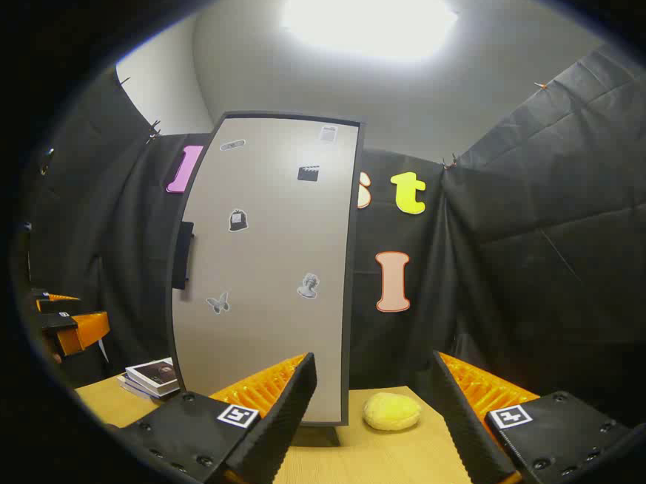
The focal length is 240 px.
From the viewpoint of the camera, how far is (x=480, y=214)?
764mm

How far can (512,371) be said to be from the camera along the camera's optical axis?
0.447 m

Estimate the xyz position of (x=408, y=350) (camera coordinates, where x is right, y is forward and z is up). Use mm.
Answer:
(378, 939, -576)

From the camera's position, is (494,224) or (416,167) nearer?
(494,224)

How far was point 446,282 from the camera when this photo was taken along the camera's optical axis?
965mm

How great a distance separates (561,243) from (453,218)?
0.650 meters

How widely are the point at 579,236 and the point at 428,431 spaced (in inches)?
27.11

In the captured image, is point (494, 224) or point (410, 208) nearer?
point (494, 224)

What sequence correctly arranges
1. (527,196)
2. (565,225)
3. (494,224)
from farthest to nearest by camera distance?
(494,224) → (527,196) → (565,225)

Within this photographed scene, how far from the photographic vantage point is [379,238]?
3.436ft

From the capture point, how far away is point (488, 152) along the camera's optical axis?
734mm

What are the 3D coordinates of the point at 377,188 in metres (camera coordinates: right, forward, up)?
(0.254, 1.107, 0.302)

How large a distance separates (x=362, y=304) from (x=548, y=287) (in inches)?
29.04

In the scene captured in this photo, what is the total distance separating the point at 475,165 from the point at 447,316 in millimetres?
799

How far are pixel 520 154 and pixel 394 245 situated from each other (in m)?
0.702

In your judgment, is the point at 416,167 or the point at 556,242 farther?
the point at 416,167

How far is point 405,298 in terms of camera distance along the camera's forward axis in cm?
100.1

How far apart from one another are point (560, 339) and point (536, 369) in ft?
0.462

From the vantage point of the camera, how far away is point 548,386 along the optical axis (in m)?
0.277

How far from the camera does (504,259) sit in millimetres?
597

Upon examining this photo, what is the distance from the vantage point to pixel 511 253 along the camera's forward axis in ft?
1.838

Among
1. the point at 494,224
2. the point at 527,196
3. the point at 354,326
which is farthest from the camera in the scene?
the point at 354,326

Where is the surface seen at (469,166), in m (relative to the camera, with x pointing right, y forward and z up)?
(0.648, 0.886, 0.413)
